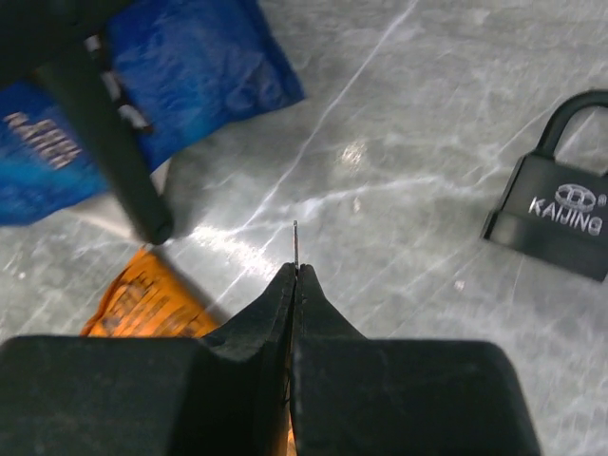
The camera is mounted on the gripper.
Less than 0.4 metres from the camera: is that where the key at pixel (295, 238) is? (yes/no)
yes
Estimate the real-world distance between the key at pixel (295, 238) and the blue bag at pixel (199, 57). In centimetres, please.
About 12.2 centimetres apart.
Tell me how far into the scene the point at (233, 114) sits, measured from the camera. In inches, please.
It's 9.2 inches away.
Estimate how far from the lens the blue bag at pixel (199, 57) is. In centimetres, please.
21.3 centimetres from the camera.
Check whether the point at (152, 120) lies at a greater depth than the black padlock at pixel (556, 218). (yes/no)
yes
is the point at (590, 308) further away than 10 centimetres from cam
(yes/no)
yes
